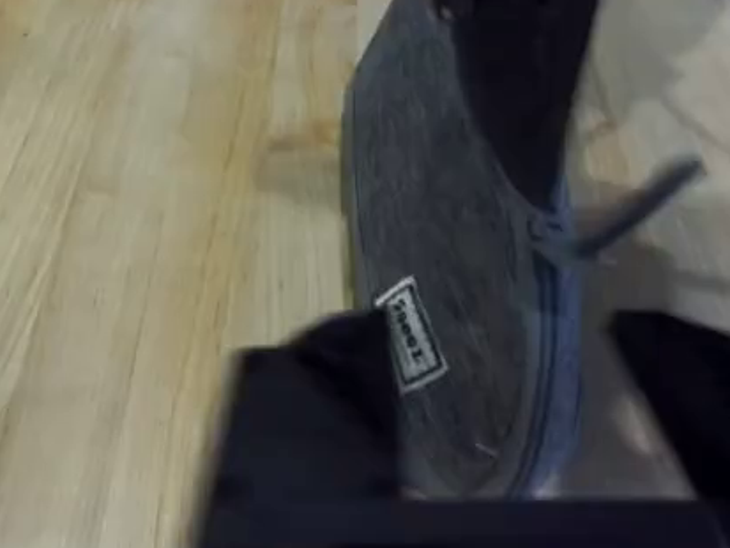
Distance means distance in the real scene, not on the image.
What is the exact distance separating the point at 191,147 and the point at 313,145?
6.2 centimetres

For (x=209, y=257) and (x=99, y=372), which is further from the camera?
(x=209, y=257)

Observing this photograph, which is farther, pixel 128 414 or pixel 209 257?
pixel 209 257

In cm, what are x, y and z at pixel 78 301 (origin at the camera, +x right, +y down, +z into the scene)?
(-12.4, 1.2, 27.9)

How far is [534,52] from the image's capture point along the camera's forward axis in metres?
0.148

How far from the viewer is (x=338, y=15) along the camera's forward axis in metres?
0.386

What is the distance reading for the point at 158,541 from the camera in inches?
8.96

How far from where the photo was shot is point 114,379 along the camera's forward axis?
0.260 metres

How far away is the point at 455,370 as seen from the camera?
0.202 m

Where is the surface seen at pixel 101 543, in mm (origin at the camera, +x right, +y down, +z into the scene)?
(-93, 95, 227)

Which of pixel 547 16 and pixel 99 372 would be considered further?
pixel 99 372

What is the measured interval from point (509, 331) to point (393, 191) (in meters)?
0.081

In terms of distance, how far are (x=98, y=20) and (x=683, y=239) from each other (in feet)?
1.128

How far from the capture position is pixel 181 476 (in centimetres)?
24.0

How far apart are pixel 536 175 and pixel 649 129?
8.22 inches

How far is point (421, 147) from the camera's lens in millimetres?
230

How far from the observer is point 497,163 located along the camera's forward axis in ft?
0.638

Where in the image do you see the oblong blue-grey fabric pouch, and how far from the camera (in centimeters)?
(460, 285), 20.3 centimeters
